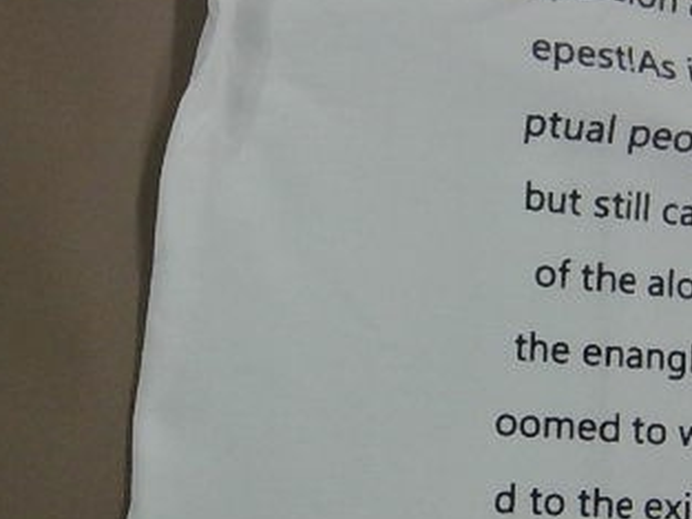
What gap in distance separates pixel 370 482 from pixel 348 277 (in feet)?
0.193

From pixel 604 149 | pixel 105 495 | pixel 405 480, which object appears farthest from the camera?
pixel 604 149

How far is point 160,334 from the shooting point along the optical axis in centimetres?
27.7

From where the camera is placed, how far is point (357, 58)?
0.298m

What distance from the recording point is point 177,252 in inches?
10.97

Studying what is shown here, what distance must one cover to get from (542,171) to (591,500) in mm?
99

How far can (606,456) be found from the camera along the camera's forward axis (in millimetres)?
312

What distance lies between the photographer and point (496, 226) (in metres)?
0.307

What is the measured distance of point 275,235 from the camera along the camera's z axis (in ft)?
0.943

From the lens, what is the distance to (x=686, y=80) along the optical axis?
327 mm

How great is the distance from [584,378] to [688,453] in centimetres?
4.1

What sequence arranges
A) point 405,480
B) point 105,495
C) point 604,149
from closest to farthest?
point 105,495 → point 405,480 → point 604,149

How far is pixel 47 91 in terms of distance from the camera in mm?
273

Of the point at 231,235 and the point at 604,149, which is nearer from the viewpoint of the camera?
the point at 231,235

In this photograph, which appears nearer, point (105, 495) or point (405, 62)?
point (105, 495)

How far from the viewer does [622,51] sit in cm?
32.1

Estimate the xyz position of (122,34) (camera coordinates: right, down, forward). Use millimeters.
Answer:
(-61, -62, 280)

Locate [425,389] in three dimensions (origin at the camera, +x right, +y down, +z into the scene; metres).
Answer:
(0.023, 0.038, 0.298)

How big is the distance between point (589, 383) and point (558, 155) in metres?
0.068

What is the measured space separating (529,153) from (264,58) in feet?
0.276

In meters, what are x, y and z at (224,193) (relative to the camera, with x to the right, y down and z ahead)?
(-0.034, -0.018, 0.283)
